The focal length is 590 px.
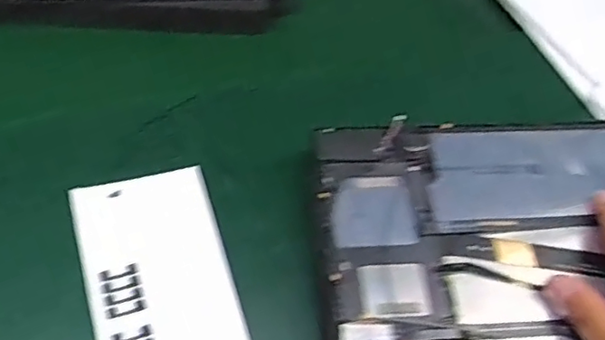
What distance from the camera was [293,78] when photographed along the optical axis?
39.5 centimetres

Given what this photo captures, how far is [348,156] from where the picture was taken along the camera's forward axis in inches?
13.00

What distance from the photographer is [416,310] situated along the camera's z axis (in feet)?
0.95

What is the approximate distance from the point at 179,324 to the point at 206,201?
0.235ft

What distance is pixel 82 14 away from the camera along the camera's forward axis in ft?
1.25

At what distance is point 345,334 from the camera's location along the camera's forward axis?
0.903ft

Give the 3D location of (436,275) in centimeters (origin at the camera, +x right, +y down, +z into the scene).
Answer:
(6.7, 5.4, 30.1)

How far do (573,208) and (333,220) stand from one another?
0.441 feet

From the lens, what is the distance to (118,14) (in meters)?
0.39

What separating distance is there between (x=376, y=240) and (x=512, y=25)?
22.4 cm

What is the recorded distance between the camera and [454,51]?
41.5 cm

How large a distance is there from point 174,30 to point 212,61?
3.2 cm

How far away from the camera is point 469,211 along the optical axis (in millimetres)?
322

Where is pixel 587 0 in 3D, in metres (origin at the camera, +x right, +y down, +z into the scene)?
(0.214, -0.127, 0.468)

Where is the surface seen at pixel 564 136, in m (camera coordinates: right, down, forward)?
(0.154, -0.019, 0.358)

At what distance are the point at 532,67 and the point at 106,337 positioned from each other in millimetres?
322

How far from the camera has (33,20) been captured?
376mm

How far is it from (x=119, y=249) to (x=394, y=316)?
0.487ft
